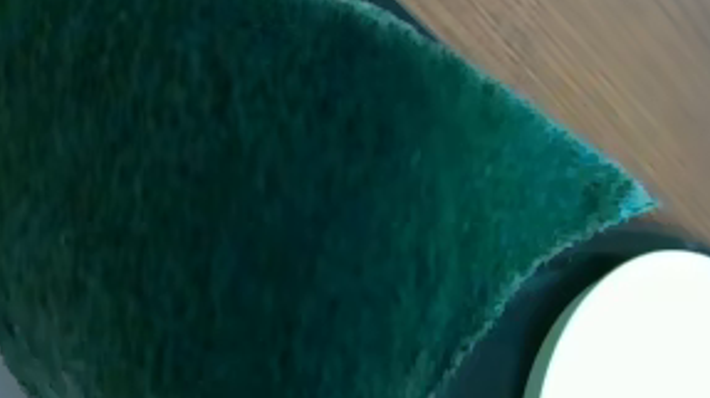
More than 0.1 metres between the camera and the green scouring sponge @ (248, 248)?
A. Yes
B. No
B
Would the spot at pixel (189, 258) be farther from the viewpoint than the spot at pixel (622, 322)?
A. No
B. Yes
A
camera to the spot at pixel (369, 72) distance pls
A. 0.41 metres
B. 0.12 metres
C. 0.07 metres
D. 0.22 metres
C
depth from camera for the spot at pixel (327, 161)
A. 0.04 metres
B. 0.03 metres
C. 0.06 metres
C
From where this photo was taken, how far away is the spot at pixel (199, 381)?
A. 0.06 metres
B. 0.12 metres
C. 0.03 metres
A
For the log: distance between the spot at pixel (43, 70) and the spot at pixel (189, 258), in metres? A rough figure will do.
0.02 metres
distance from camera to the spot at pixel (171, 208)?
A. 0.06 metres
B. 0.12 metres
A
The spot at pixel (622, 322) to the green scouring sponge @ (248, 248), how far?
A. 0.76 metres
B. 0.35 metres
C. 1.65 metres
B
